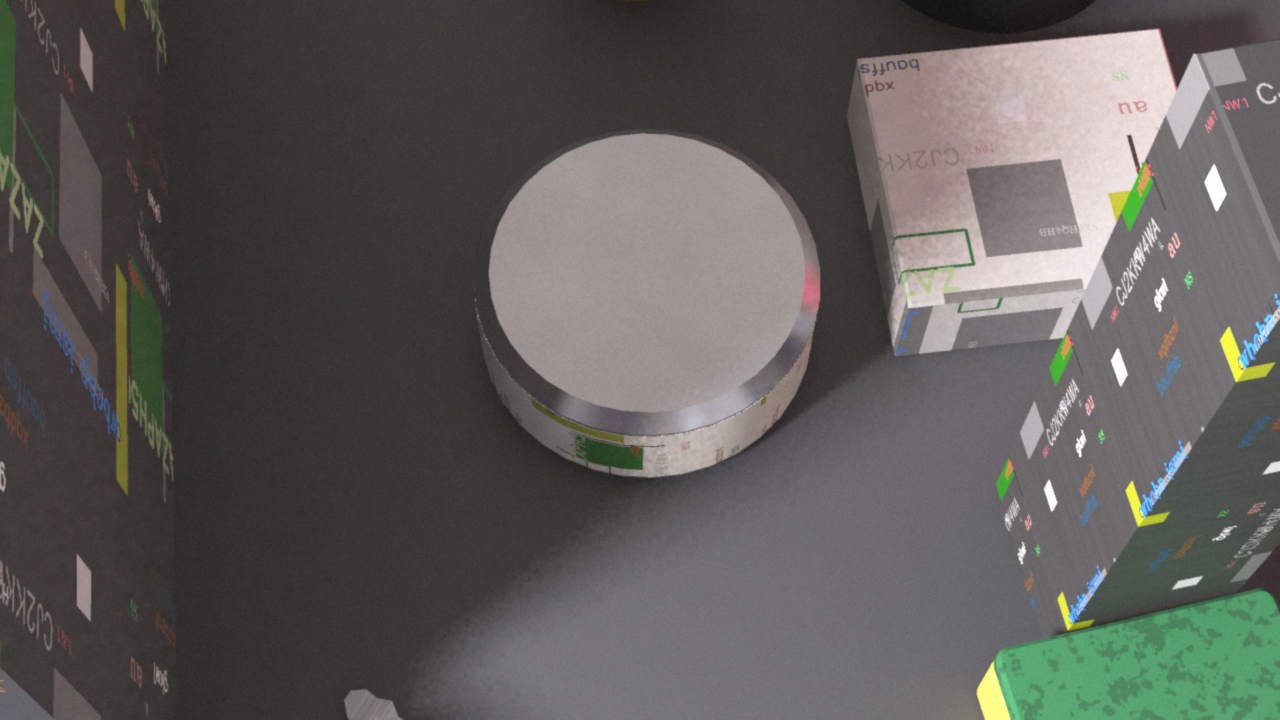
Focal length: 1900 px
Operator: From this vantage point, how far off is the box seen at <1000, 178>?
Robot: 47.9 cm from the camera.
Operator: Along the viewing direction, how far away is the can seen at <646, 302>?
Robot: Somewhere near 45.7 cm.
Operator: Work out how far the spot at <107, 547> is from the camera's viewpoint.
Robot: Roughly 39.6 cm.
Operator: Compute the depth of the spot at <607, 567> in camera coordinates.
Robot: Depth: 46.5 cm.
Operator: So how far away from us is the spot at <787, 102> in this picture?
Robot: The depth is 52.3 cm.
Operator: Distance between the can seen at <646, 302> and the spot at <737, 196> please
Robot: roughly 3.7 cm
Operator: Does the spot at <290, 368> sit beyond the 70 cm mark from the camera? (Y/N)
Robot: N
